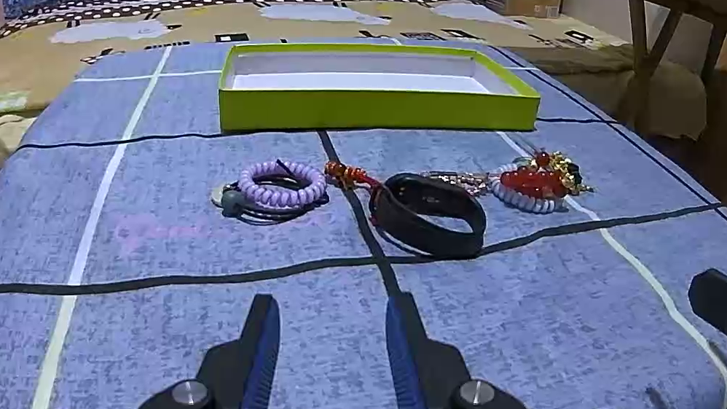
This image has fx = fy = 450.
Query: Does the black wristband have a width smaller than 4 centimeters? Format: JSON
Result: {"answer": false}
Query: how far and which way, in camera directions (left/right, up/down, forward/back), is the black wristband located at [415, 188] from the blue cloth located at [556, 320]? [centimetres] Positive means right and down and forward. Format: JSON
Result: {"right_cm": -5.8, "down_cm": -6.4, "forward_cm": 7.3}
